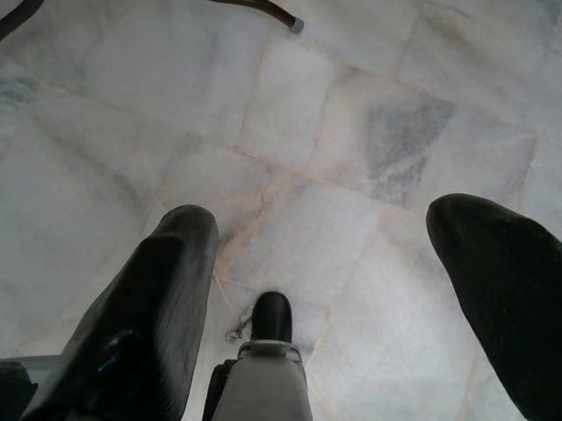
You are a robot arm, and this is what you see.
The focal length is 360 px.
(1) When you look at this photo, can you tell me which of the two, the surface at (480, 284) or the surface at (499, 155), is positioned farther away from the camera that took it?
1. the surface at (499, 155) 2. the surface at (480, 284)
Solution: 1. the surface at (499, 155)
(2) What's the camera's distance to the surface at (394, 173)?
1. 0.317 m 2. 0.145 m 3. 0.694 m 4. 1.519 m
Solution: 3. 0.694 m
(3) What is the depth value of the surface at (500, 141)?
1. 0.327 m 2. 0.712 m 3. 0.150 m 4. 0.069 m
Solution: 2. 0.712 m
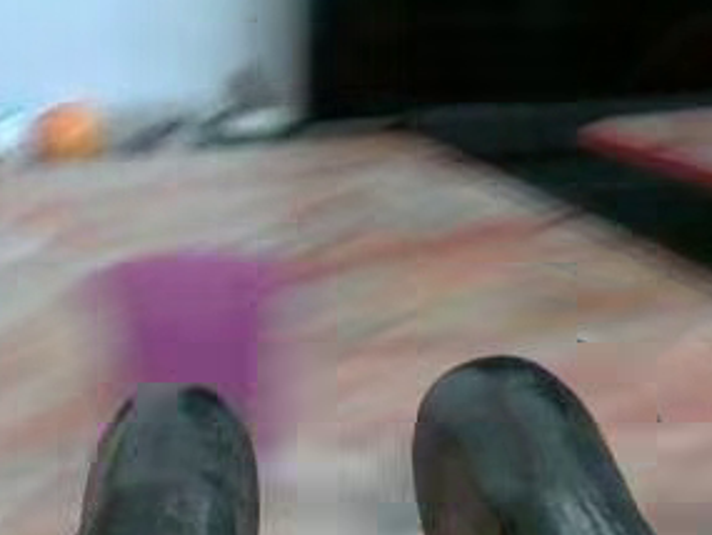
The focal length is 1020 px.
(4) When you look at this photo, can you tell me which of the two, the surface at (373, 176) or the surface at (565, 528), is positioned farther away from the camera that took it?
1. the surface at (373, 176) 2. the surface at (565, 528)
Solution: 1. the surface at (373, 176)
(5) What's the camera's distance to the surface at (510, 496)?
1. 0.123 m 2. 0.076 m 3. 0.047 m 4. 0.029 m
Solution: 2. 0.076 m
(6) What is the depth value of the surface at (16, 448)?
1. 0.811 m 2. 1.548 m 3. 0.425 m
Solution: 3. 0.425 m
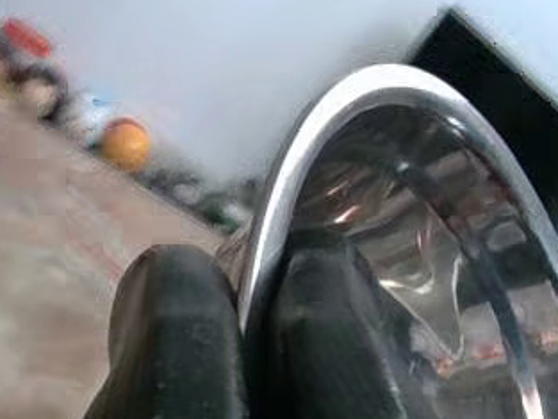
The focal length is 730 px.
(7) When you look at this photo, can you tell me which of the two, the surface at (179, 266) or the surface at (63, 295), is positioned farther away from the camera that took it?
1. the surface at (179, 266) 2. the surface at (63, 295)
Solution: 2. the surface at (63, 295)
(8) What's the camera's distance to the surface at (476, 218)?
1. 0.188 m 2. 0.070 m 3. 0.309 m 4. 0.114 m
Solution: 1. 0.188 m
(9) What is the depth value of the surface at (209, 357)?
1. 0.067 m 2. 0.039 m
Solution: 1. 0.067 m
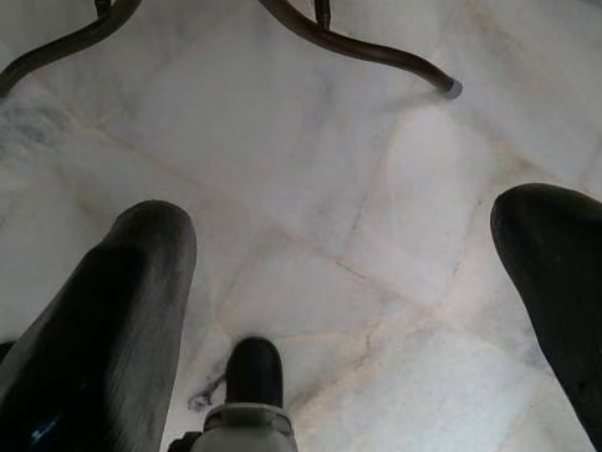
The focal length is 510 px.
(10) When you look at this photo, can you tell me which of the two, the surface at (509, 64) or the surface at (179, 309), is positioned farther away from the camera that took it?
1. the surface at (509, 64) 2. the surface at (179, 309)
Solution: 1. the surface at (509, 64)
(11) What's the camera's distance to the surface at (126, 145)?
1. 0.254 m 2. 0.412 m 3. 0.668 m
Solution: 3. 0.668 m
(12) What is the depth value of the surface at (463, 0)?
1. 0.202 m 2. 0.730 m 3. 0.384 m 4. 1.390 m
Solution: 2. 0.730 m
